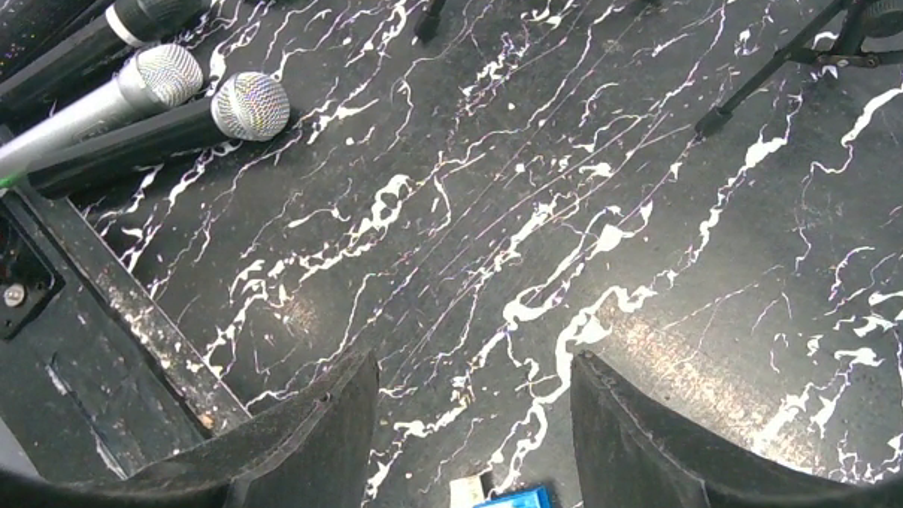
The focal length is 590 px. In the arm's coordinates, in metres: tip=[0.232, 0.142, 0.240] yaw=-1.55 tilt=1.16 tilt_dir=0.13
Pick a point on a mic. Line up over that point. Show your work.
Mic: at (247, 108)
Spot straight below the gripper: (566, 416)
Error right in the picture ≈ -0.218 m
Error up in the picture ≈ 0.219 m
Picture right, in the arm's axes = (cos(yaw), sin(yaw)) = (cos(-1.55), sin(-1.55)) = (0.021, -1.000)
Picture up, in the arm's axes = (-sin(yaw), cos(yaw)) = (1.000, 0.021)
Move = error right × picture right + error up × picture up = -0.218 × (0.021, -1.000) + 0.219 × (1.000, 0.021) = (0.214, 0.223) m
New position = tip + move = (0.232, 0.142) + (0.214, 0.223) = (0.446, 0.365) m
Distance to move = √(0.214² + 0.223²) = 0.309 m
Lined up before the move (within 0.02 m)? 0.309 ≥ 0.02, so no
